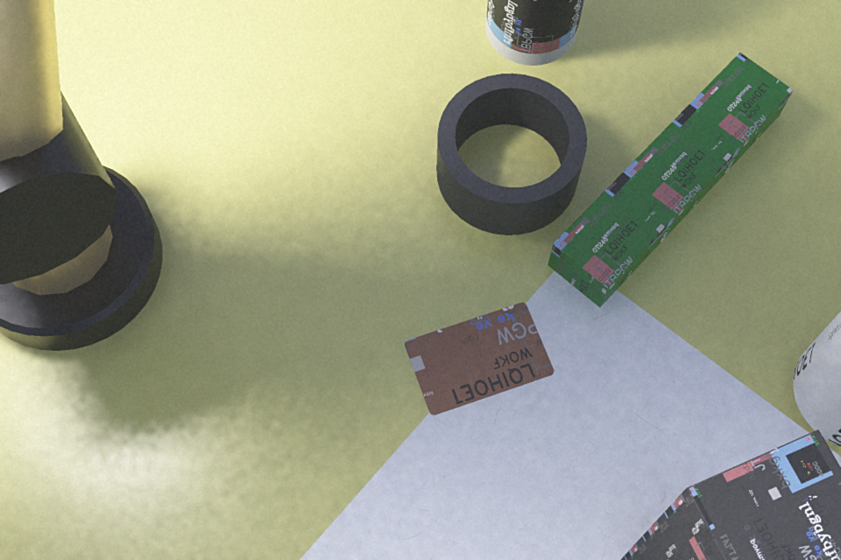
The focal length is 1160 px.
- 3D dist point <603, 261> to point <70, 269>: 0.34 meters
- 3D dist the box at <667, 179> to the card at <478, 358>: 0.17 meters
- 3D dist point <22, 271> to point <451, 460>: 0.28 meters
